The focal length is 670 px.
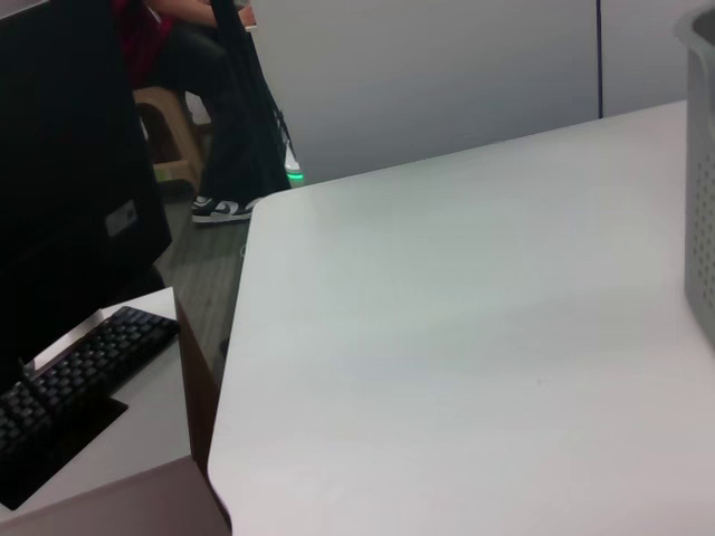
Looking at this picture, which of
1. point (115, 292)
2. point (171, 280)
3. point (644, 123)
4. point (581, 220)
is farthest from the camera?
point (171, 280)

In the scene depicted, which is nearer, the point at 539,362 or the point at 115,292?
the point at 539,362

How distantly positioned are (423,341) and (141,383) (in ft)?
1.604

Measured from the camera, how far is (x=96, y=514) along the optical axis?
0.755m

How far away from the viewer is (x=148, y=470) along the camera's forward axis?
0.743 metres

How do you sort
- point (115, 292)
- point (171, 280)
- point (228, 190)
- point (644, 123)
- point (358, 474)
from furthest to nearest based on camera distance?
point (228, 190) → point (171, 280) → point (115, 292) → point (644, 123) → point (358, 474)

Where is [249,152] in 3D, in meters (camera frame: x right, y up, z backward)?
(-0.381, 0.400, -2.261)

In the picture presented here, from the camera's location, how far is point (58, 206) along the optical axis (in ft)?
2.431

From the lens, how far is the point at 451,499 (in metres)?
0.393

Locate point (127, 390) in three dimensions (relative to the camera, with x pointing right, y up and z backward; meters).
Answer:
(-0.296, -0.148, -0.855)

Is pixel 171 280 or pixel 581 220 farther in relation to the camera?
pixel 171 280

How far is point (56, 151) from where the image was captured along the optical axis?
0.716 metres

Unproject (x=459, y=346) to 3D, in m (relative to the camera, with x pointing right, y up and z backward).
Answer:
(0.070, -0.054, -0.493)

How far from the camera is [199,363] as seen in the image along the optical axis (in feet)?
3.308

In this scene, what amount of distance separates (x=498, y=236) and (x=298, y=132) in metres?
0.324

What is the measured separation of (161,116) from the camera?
2.356 meters

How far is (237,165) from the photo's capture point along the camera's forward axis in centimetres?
228.1

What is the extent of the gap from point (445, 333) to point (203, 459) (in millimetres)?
420

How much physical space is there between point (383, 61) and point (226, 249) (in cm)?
143.4

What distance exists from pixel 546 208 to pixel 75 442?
582mm

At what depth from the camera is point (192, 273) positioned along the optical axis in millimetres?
2059

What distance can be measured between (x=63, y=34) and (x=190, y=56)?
1464 millimetres
